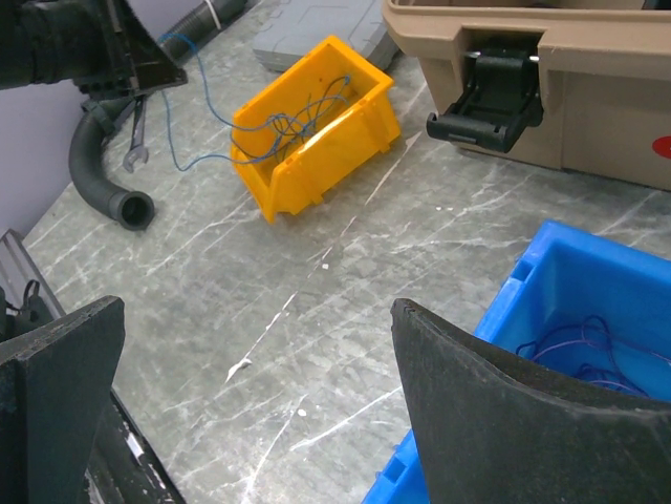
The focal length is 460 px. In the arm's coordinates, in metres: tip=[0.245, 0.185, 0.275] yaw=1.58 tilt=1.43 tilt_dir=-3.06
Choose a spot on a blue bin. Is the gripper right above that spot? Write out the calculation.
Blue bin: pixel (581, 277)
Going straight down, the gripper lands at: (426, 433)
Offset right in the picture ≈ 0.122 m
Offset up in the picture ≈ 0.069 m
Picture right, in the arm's axes = (cos(yaw), sin(yaw)) = (cos(1.58), sin(1.58)) = (-0.009, 1.000)
Picture up, in the arm's axes = (-sin(yaw), cos(yaw)) = (-1.000, -0.009)
Move = offset right · picture right + offset up · picture up = 0.122 · (-0.009, 1.000) + 0.069 · (-1.000, -0.009) = (-0.070, 0.121) m
New position = tip + move = (0.245, 0.185) + (-0.070, 0.121) = (0.175, 0.306) m
Length of the move = √((-0.070)² + 0.121²) = 0.140 m
Lined up (within 0.02 m)? 0.140 ≥ 0.02, so no
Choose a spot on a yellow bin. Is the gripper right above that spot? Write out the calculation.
Yellow bin: pixel (288, 179)
Going straight down, the gripper lands at: (426, 433)
Offset right in the picture ≈ -0.083 m
Offset up in the picture ≈ 0.235 m
Picture right, in the arm's axes = (cos(yaw), sin(yaw)) = (cos(1.58), sin(1.58)) = (-0.009, 1.000)
Picture up, in the arm's axes = (-sin(yaw), cos(yaw)) = (-1.000, -0.009)
Move = offset right · picture right + offset up · picture up = -0.083 · (-0.009, 1.000) + 0.235 · (-1.000, -0.009) = (-0.234, -0.085) m
New position = tip + move = (0.245, 0.185) + (-0.234, -0.085) = (0.011, 0.100) m
Length of the move = √((-0.234)² + (-0.085)²) = 0.249 m
Lined up (within 0.02 m)? 0.249 ≥ 0.02, so no
